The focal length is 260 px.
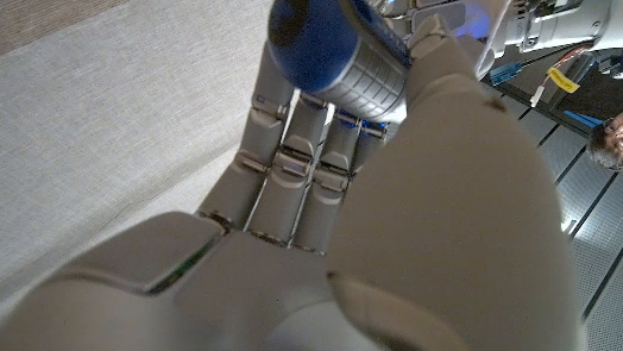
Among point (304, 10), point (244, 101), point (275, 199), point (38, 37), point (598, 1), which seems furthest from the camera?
point (244, 101)

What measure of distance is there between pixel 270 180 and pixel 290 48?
0.048 metres

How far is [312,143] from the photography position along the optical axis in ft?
0.383

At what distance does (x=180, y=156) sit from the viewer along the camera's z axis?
650mm

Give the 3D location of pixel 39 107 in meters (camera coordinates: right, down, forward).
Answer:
(-0.414, -0.095, 0.464)

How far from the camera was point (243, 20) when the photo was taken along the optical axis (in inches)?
22.01

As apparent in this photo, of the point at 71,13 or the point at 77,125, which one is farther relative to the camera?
the point at 77,125

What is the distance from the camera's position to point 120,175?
1.952 ft

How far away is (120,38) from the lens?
1.543 feet

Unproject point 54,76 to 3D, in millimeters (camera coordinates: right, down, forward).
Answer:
(-383, -136, 452)

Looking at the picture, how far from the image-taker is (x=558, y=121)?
5.418 ft

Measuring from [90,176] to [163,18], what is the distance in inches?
12.32

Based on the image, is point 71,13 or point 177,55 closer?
point 71,13

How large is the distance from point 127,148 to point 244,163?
0.571m

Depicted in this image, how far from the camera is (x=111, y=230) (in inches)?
25.77

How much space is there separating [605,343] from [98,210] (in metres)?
2.007

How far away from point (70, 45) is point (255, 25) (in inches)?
11.65

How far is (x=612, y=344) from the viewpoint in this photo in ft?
3.483

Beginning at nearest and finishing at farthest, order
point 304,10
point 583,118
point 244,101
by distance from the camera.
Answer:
point 304,10
point 244,101
point 583,118

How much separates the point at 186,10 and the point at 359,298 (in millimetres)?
574

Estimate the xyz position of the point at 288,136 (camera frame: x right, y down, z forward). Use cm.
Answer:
(-0.9, -1.5, 11.6)

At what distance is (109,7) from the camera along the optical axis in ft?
1.453

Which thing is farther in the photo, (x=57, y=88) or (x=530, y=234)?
(x=57, y=88)
